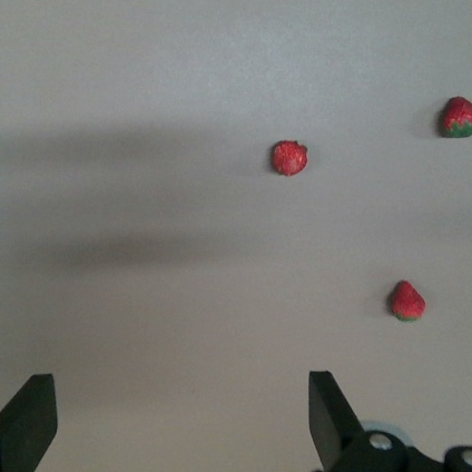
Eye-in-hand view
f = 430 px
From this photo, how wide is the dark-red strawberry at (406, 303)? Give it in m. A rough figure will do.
0.03 m

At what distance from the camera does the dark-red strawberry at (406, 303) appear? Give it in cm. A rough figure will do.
42 cm

